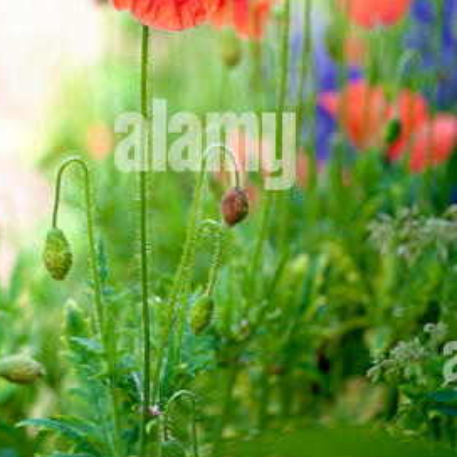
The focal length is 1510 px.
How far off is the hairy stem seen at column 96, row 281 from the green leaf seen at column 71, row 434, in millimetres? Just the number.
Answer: 94
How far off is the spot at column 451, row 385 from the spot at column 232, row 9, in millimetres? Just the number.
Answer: 308
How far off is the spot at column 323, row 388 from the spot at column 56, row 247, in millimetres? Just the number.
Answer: 374
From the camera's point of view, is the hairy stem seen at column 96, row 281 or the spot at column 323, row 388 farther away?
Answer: spot at column 323, row 388
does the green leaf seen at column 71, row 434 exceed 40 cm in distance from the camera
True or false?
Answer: true
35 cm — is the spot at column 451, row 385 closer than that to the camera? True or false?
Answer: false
